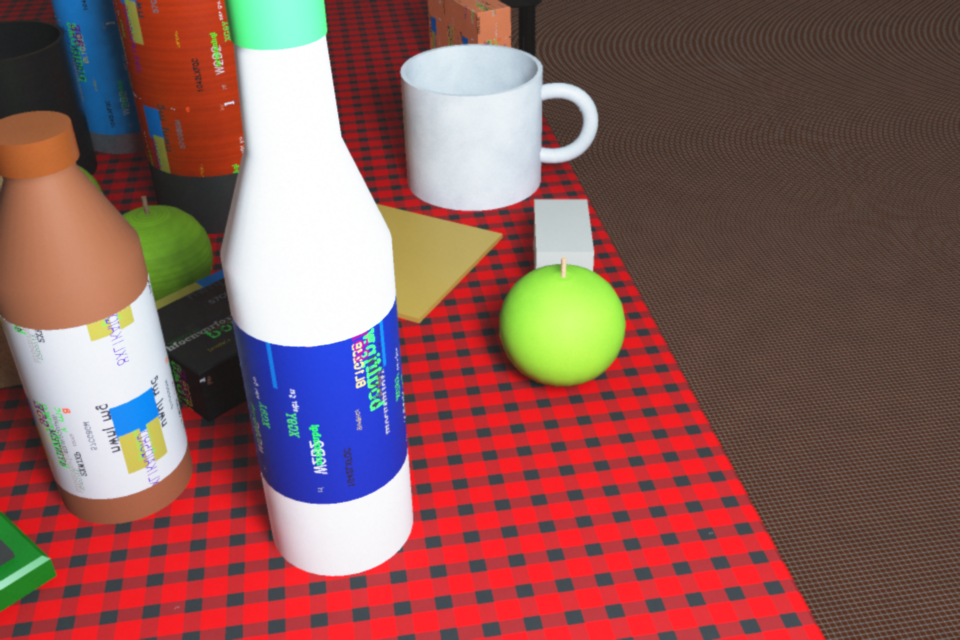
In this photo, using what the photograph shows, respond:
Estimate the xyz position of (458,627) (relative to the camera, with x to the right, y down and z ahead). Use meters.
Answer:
(-0.008, 0.118, 0.400)

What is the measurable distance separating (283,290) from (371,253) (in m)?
0.032

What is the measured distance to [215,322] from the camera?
52.1 centimetres

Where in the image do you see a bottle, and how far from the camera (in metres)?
(85,330), 0.394 metres

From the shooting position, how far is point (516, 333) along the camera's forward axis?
49.5cm

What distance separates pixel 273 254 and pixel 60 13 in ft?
1.511

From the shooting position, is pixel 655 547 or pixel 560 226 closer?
pixel 655 547

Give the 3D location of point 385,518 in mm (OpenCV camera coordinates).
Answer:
(-38, 79, 416)

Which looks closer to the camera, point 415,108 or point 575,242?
point 575,242

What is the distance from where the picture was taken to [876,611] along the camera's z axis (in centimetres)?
146.7

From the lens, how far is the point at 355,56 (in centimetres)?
90.9

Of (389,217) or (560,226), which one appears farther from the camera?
(389,217)

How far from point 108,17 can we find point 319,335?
17.67 inches

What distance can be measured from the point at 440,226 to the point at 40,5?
0.628 metres

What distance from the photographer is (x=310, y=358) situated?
36.0 cm

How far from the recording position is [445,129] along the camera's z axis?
0.645m

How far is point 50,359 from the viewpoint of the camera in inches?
15.69

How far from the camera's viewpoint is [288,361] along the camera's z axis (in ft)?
1.186
